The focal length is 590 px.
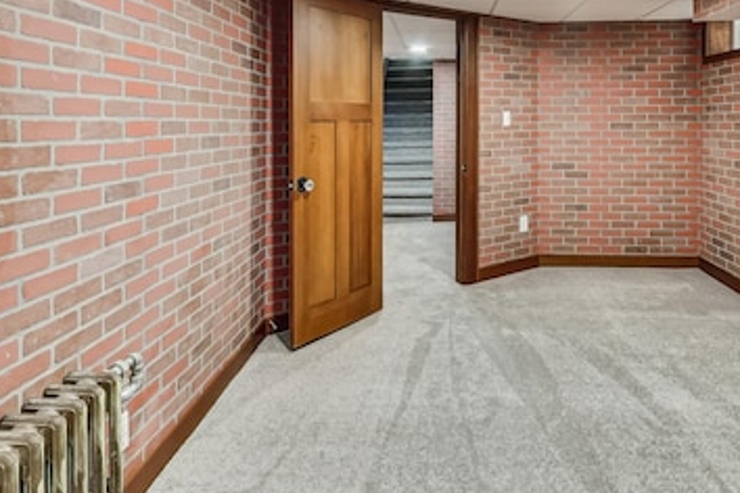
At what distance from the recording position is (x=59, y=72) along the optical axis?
1713mm

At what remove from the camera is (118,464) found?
1.71m

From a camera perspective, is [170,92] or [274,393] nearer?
[170,92]

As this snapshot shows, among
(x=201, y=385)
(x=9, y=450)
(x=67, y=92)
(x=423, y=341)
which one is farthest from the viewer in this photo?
(x=423, y=341)

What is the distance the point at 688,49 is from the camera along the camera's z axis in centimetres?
498

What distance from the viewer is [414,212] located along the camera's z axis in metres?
8.68

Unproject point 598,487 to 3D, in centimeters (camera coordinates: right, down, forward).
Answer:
(83, 86, 214)

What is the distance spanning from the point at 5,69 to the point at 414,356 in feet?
8.23

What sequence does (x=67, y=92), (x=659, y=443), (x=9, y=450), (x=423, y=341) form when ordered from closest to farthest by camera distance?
(x=9, y=450), (x=67, y=92), (x=659, y=443), (x=423, y=341)

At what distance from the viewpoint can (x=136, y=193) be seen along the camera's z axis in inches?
85.9

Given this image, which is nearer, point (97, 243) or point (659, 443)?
point (97, 243)

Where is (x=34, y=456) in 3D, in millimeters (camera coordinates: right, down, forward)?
(-733, 454, 1391)

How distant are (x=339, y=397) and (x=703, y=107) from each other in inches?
167

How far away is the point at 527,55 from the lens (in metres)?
5.08

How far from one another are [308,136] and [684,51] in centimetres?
374

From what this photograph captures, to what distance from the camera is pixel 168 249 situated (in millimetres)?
2464

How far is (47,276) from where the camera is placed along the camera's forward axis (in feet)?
5.66

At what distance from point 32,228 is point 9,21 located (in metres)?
0.54

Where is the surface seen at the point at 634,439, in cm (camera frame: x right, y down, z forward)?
(110, 79, 244)

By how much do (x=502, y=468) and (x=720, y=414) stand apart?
43.6 inches

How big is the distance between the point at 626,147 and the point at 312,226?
326cm

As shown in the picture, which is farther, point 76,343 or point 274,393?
point 274,393

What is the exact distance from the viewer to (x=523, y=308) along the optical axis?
4.24m
